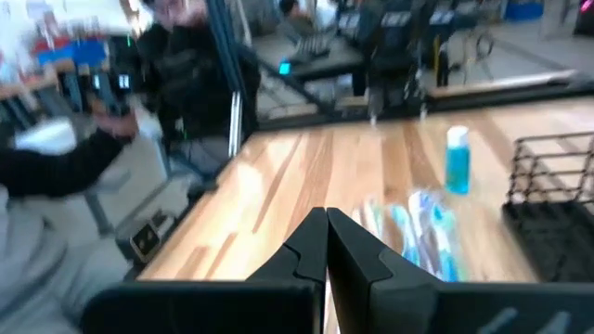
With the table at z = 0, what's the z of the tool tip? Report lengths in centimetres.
20.5cm
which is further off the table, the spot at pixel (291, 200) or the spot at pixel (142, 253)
the spot at pixel (142, 253)
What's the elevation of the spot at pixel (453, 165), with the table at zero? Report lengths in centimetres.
4.1cm
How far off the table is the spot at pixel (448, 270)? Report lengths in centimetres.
1.9cm
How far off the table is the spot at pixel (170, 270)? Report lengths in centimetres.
0.0cm
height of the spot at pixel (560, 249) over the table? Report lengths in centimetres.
1.8cm
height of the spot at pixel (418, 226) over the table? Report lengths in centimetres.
1.9cm
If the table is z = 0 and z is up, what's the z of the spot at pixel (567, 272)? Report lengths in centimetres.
2.0cm
